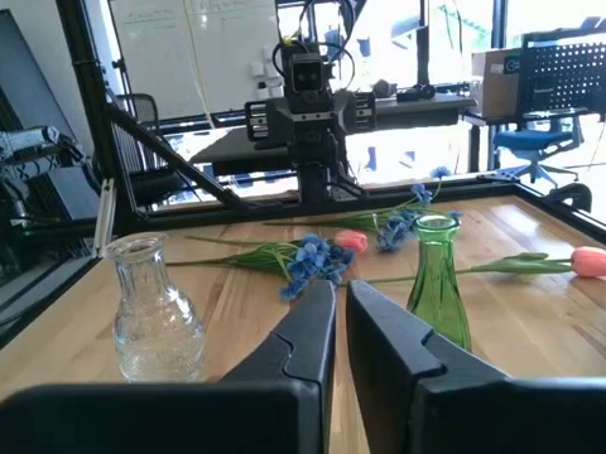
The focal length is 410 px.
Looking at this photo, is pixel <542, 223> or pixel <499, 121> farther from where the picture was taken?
Pixel <499, 121>

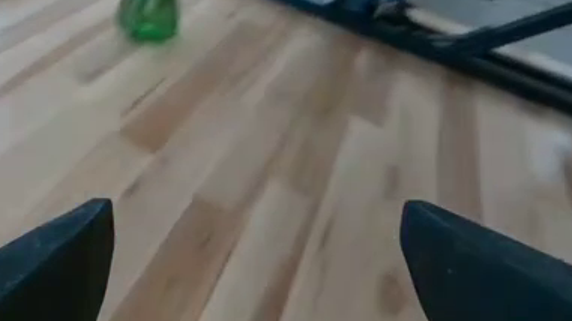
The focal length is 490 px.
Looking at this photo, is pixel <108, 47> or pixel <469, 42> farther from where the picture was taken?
Pixel <469, 42>

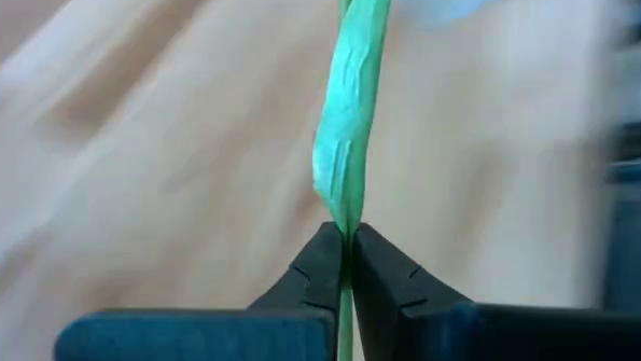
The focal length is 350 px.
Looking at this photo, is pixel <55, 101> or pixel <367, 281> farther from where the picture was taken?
Pixel <55, 101>

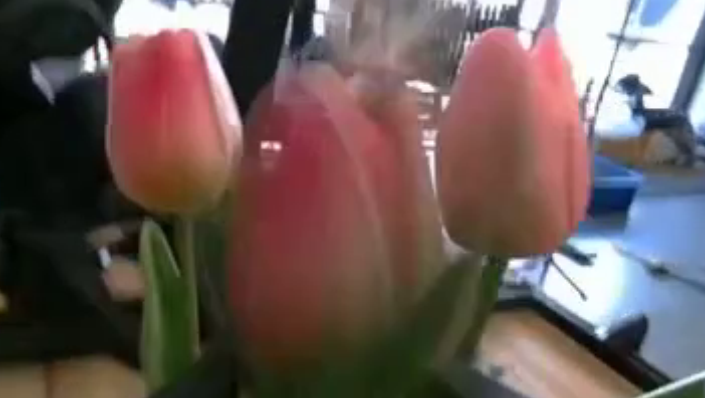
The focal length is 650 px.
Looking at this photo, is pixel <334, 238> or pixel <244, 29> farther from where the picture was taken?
Pixel <244, 29>

